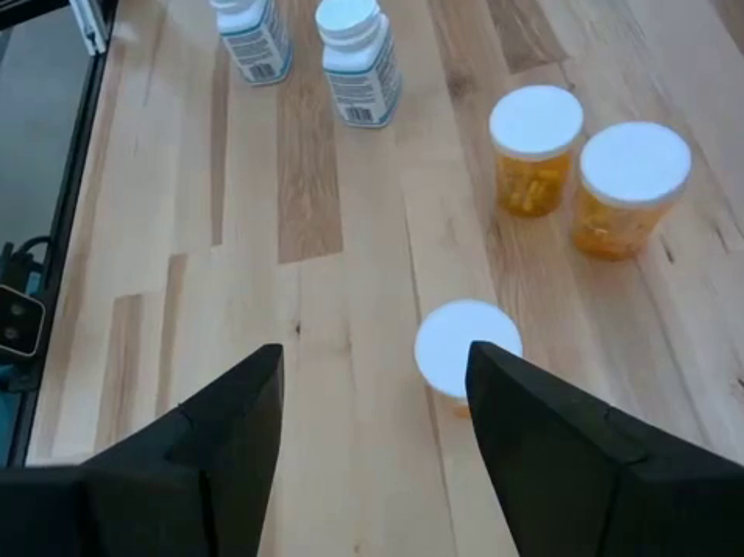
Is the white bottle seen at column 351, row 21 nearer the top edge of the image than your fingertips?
yes
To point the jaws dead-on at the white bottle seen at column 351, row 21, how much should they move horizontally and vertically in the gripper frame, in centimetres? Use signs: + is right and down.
(0.2, -9.5)
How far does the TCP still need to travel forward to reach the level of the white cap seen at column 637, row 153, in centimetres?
14.5
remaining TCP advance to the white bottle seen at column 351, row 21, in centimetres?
24.9
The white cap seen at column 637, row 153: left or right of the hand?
right
